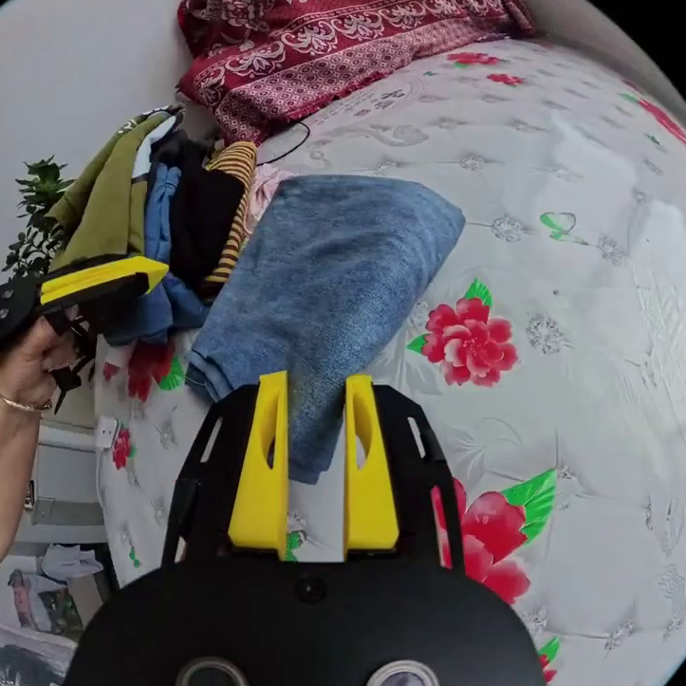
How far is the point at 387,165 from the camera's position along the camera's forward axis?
32.0 centimetres

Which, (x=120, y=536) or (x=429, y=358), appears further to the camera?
(x=120, y=536)

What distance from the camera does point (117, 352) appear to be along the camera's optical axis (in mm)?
384

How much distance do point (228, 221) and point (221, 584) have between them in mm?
359

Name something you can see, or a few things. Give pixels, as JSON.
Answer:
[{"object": "jeans", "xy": [327, 269]}]

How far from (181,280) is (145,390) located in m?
0.209

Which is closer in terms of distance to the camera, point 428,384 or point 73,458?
point 428,384

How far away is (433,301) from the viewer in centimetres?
22.9

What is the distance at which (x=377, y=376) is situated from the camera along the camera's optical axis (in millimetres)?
223

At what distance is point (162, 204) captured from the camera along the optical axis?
0.253 metres

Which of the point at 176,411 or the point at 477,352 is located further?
the point at 176,411

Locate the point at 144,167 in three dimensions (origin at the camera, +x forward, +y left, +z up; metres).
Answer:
(0.207, 0.202, 0.203)

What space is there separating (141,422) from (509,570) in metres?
0.496

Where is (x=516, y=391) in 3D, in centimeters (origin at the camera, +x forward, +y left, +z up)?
(17.6, -13.0, -3.1)

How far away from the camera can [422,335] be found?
0.722 feet

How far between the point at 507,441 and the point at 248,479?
17.9 cm

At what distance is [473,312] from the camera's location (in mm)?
210

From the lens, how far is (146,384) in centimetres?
36.0
